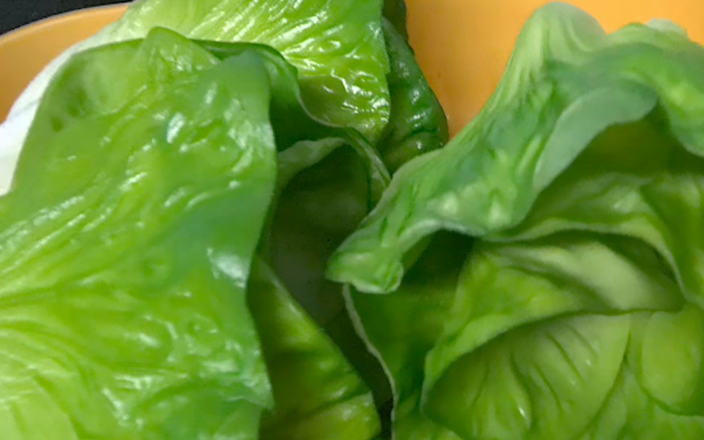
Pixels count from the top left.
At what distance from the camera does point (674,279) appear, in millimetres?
96
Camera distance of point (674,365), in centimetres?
9.4
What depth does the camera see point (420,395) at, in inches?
4.7
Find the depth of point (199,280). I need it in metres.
0.123
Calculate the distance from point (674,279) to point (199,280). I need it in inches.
3.7
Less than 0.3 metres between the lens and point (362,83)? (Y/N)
Y
